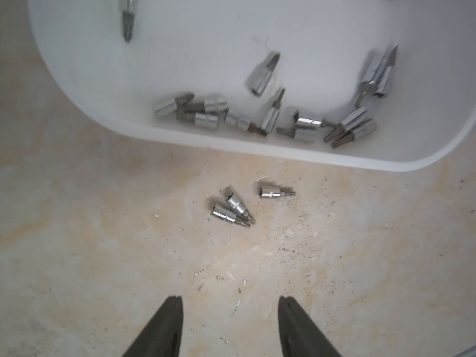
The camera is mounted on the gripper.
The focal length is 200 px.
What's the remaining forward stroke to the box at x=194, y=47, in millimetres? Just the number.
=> 117
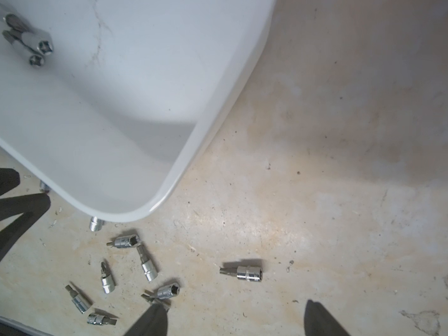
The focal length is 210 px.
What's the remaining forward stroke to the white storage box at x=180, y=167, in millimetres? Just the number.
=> 26
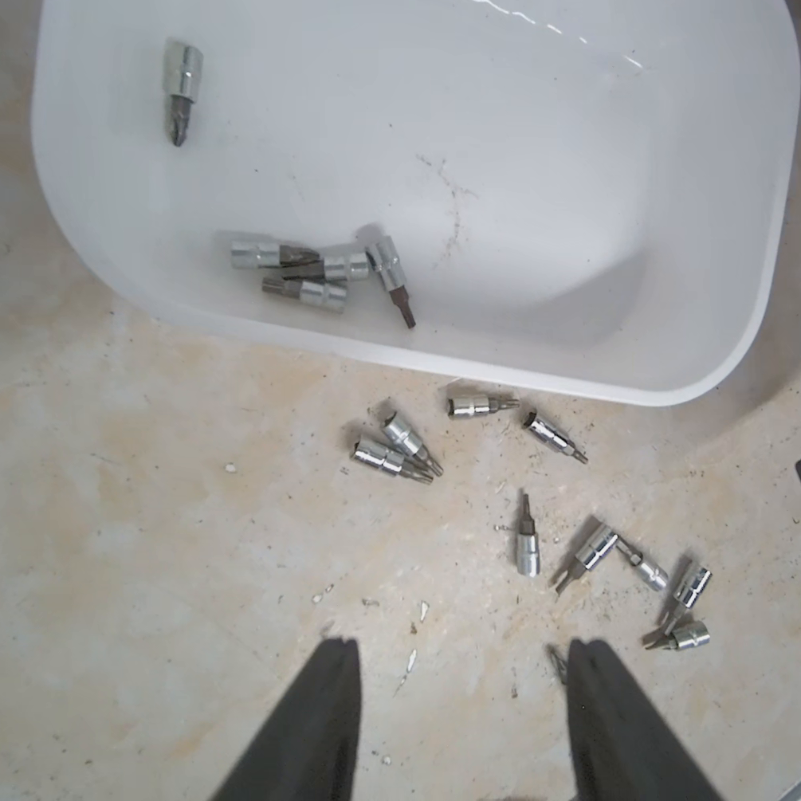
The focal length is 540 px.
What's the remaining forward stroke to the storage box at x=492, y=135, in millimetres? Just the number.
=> 188
